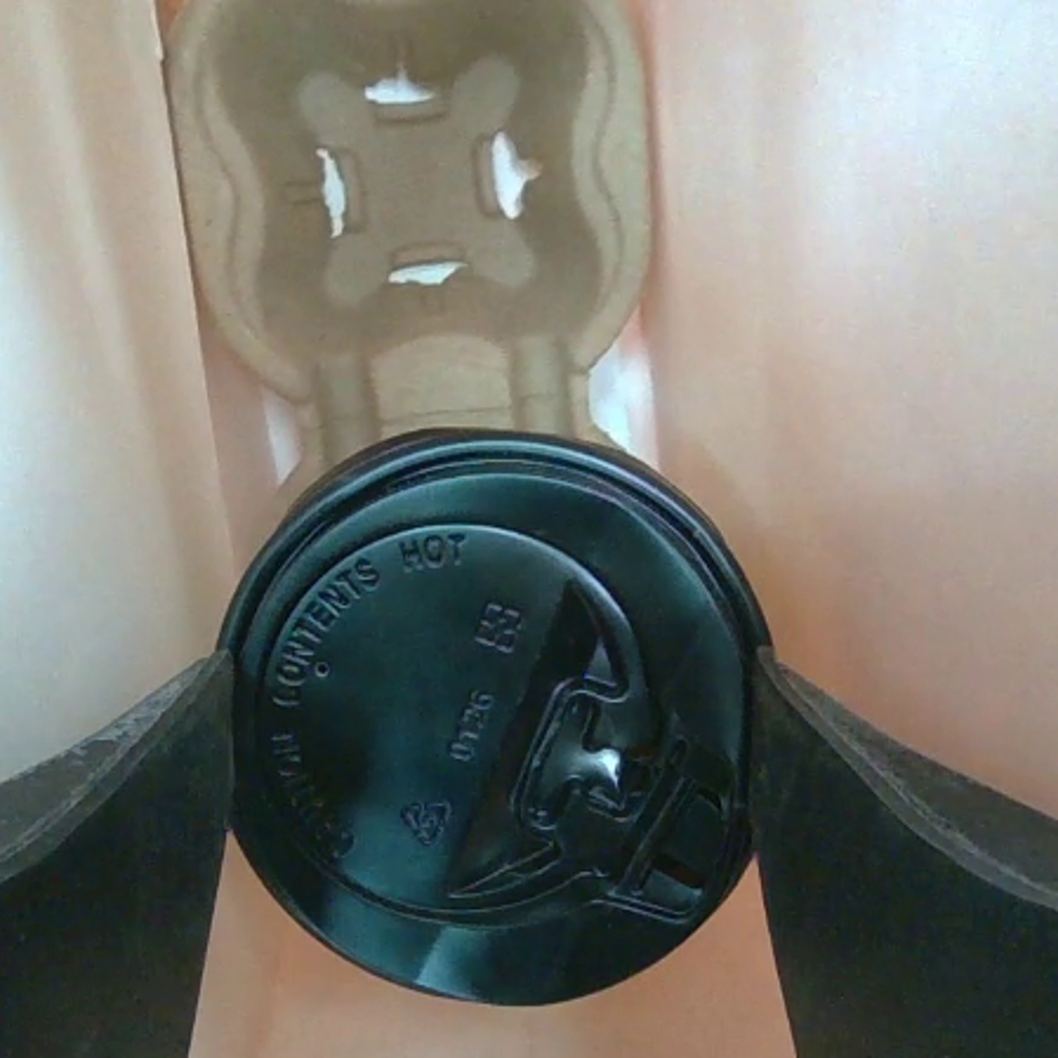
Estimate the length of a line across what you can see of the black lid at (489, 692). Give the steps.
True size ~ 8.2 cm
Endpoints: (464, 997), (512, 434)
Size in pixels = sqrt((512 - 464)**2 + (997 - 434)**2) = 565 px
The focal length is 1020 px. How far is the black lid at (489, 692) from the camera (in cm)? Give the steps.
Depth = focal length * true size / size in pixels = 1020 * 8.2 / 565 = 14.8 cm
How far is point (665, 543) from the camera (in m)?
0.138
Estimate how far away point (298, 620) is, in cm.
13.7
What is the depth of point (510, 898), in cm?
14.7
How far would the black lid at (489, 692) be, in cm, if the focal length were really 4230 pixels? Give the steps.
Depth = focal length * true size / size in pixels = 4230 * 8.2 / 565 = 61.4 cm
